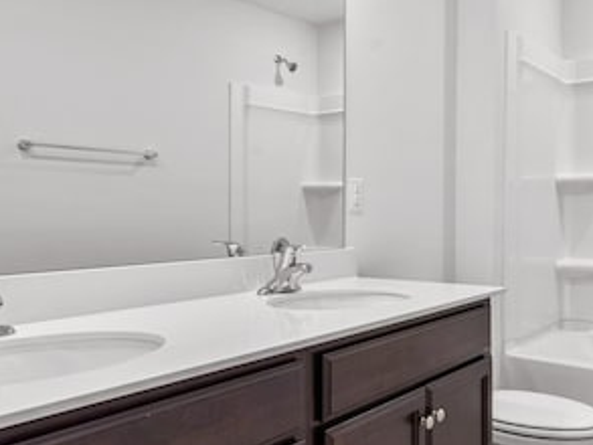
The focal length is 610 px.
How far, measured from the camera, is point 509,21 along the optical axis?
104 inches

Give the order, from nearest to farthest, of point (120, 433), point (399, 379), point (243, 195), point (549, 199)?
point (120, 433)
point (399, 379)
point (243, 195)
point (549, 199)

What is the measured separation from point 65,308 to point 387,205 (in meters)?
1.26

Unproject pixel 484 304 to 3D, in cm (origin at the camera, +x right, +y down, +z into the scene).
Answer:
(57, 25, 176)

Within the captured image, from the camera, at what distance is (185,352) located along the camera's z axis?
40.7 inches

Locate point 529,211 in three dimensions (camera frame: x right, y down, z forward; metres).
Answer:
(1.12, -0.05, 2.78)

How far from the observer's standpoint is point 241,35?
1.83m

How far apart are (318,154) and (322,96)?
0.20 metres

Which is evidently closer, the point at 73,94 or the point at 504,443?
the point at 73,94

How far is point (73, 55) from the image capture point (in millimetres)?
1483

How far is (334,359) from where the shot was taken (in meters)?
1.22

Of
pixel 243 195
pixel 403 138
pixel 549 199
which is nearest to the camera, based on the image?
pixel 243 195

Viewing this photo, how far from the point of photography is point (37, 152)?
142 centimetres

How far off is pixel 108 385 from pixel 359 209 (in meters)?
1.45

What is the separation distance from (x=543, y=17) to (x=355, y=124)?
1.52m

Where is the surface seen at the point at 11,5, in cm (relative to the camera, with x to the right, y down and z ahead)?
(-57, -44, 138)

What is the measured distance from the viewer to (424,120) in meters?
2.52

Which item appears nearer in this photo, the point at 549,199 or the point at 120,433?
the point at 120,433

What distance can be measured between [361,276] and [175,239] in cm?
79

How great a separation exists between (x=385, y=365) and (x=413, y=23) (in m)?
1.61

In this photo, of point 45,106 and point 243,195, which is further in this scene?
point 243,195

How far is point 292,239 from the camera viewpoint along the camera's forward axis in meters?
2.01

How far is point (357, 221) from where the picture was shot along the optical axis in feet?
7.21
